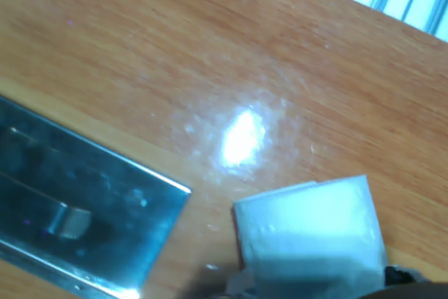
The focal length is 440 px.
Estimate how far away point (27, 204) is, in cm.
29.7
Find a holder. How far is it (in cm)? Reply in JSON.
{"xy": [42, 210], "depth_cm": 29.7}
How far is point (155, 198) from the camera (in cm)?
30.4
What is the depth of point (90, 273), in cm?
29.8
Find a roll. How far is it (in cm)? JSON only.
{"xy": [310, 234], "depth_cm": 22.7}
